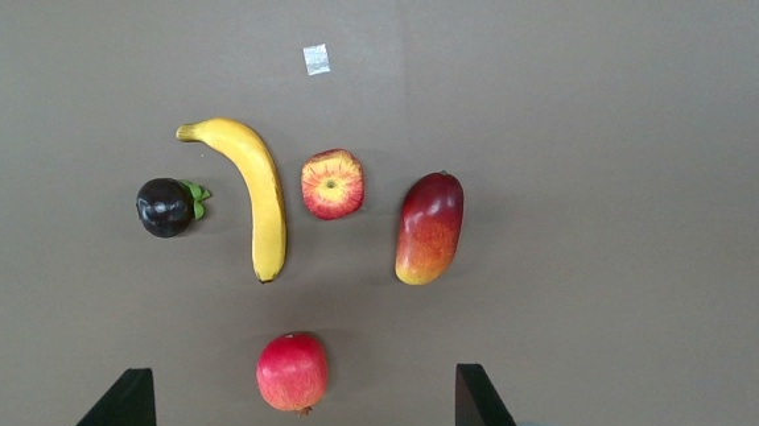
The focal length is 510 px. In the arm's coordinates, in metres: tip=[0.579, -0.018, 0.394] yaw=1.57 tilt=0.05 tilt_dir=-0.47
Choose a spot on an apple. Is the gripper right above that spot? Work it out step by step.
Apple: at (331, 173)
Spot straight below the gripper: (339, 201)
Gap right in the picture ≈ -0.007 m
Gap up in the picture ≈ 0.027 m
Picture right, in the arm's axes = (cos(yaw), sin(yaw)) = (cos(1.57), sin(1.57)) = (0.001, 1.000)
Picture up, in the arm's axes = (-sin(yaw), cos(yaw)) = (-1.000, 0.001)
Move = gap right × picture right + gap up × picture up = -0.007 × (0.001, 1.000) + 0.027 × (-1.000, 0.001) = (-0.027, -0.007) m
New position = tip + move = (0.579, -0.018) + (-0.027, -0.007) = (0.552, -0.025) m
Distance to move = √((-0.027)² + (-0.007)²) = 0.028 m
Lined up (within 0.02 m)? 0.028 ≥ 0.02, so no
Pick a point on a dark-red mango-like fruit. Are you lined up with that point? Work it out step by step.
Dark-red mango-like fruit: at (432, 209)
Spot straight below the gripper: (339, 201)
Gap right in the picture ≈ 0.092 m
Gap up in the picture ≈ -0.011 m
Picture right, in the arm's axes = (cos(yaw), sin(yaw)) = (cos(1.57), sin(1.57)) = (0.001, 1.000)
Picture up, in the arm's axes = (-sin(yaw), cos(yaw)) = (-1.000, 0.001)
Move = gap right × picture right + gap up × picture up = 0.092 × (0.001, 1.000) + (-0.011) × (-1.000, 0.001) = (0.011, 0.092) m
New position = tip + move = (0.579, -0.018) + (0.011, 0.092) = (0.590, 0.074) m
Distance to move = √(0.011² + 0.092²) = 0.093 m
Lined up (within 0.02 m)? 0.093 ≥ 0.02, so no
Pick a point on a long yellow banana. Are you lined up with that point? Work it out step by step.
Long yellow banana: at (226, 136)
Spot straight below the gripper: (339, 201)
Gap right in the picture ≈ -0.116 m
Gap up in the picture ≈ 0.064 m
Picture right, in the arm's axes = (cos(yaw), sin(yaw)) = (cos(1.57), sin(1.57)) = (0.001, 1.000)
Picture up, in the arm's axes = (-sin(yaw), cos(yaw)) = (-1.000, 0.001)
Move = gap right × picture right + gap up × picture up = -0.116 × (0.001, 1.000) + 0.064 × (-1.000, 0.001) = (-0.064, -0.116) m
New position = tip + move = (0.579, -0.018) + (-0.064, -0.116) = (0.515, -0.134) m
Distance to move = √((-0.064)² + (-0.116)²) = 0.132 m
Lined up (within 0.02 m)? 0.132 ≥ 0.02, so no
